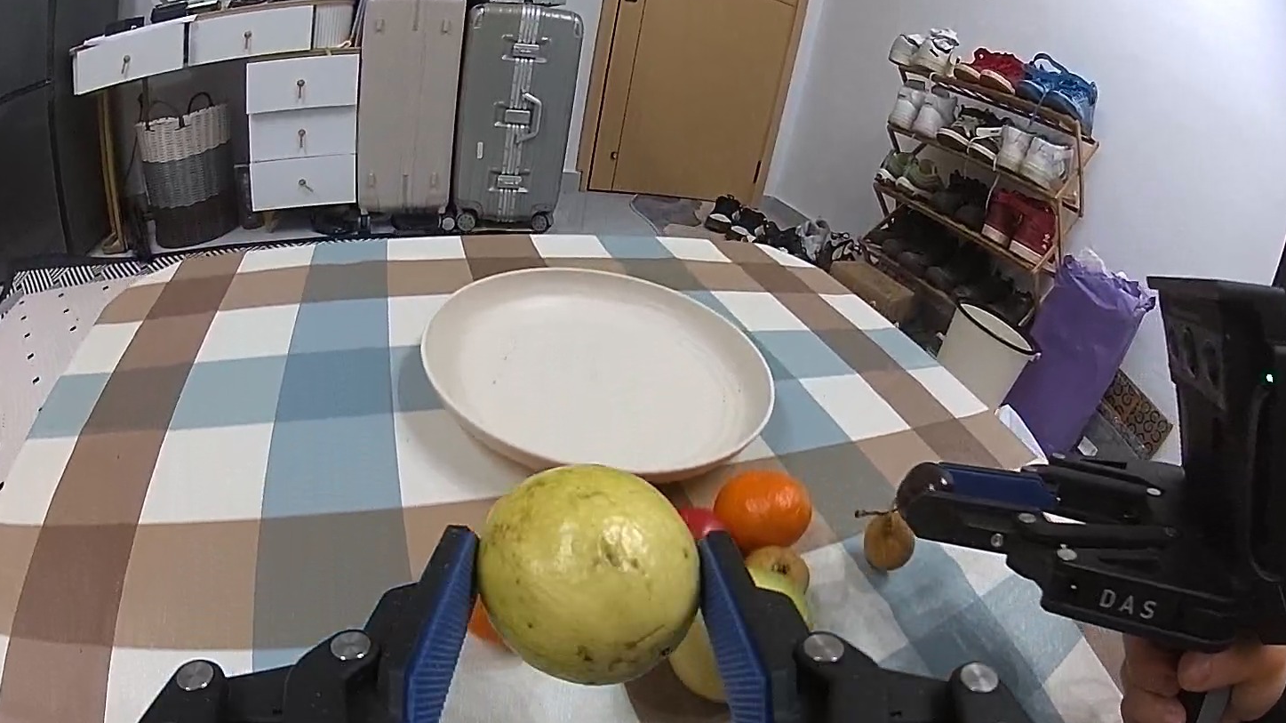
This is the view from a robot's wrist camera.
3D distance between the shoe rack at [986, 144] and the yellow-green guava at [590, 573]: 1649 mm
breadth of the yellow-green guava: 46 mm
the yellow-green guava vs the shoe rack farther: the shoe rack
